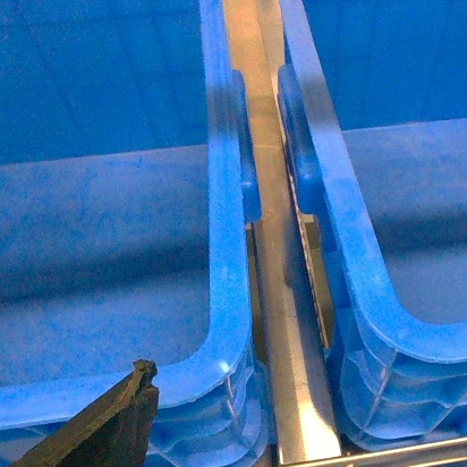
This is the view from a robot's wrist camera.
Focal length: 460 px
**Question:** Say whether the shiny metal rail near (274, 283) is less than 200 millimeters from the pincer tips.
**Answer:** no

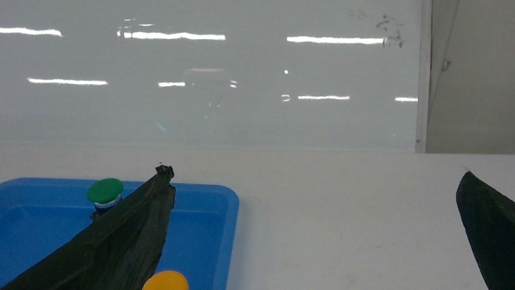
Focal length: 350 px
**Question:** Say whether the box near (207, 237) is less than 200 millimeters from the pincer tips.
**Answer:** no

